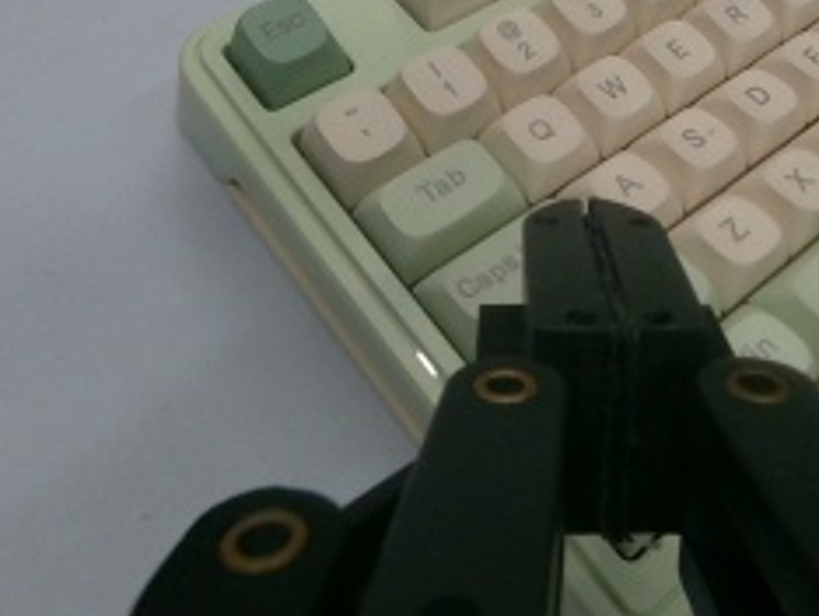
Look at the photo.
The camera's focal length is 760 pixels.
If the green Esc key at (x=285, y=54) is the target, which direction of camera turn would correct the aim, left or right?
Left

Would you be wrong to say the green Esc key at (x=285, y=54) is in neither the centre nor the right of the picture?
No

